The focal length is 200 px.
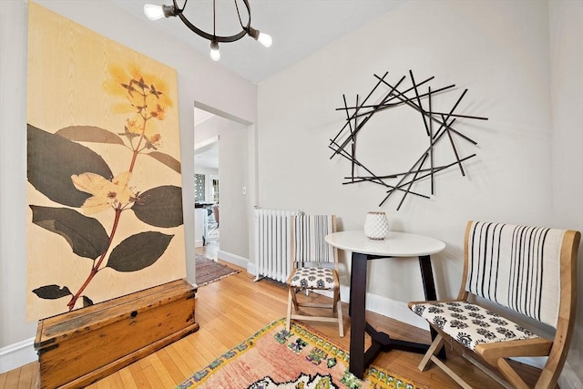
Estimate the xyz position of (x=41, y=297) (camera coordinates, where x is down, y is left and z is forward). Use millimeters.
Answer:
(674, 1638, 1336)

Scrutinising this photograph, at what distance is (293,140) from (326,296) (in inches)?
72.4

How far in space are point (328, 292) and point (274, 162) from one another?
1.71 meters

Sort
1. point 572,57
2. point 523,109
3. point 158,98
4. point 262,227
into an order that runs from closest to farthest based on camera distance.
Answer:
point 572,57, point 523,109, point 158,98, point 262,227

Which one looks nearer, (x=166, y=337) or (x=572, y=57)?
(x=572, y=57)

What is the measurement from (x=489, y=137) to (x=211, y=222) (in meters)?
7.85

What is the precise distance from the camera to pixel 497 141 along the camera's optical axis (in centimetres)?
140

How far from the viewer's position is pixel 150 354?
1423 mm

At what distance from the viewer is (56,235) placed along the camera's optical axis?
140cm

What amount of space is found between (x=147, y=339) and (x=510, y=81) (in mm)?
3042

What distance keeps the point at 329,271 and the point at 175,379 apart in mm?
1274

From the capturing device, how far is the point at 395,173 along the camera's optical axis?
1803mm

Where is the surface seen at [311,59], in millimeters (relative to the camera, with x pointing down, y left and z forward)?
(-1566, -238, 2369)

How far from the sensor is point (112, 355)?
1.29 metres

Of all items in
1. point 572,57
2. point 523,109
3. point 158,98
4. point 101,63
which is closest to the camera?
point 572,57

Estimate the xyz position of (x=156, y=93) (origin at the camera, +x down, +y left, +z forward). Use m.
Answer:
(-0.95, 1.27, 1.92)

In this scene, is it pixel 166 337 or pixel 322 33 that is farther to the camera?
pixel 322 33

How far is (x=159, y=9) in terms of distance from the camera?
112cm

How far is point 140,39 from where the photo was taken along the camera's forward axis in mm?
1897

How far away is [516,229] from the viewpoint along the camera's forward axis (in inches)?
43.6

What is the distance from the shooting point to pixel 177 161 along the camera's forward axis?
2.01m

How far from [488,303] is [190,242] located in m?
2.55

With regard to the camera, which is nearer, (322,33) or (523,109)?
(523,109)
